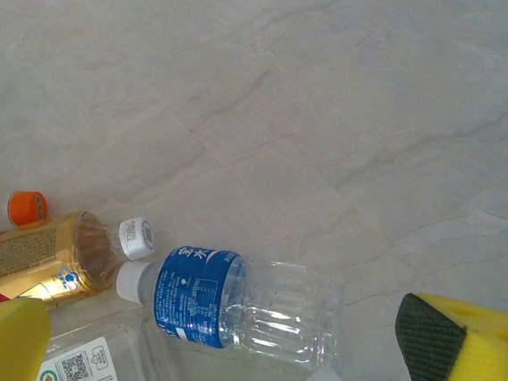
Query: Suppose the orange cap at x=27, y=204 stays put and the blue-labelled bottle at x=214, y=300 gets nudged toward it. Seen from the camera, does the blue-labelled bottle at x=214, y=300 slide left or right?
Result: Left.
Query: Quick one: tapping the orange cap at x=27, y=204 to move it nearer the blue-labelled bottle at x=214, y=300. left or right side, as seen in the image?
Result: Left.
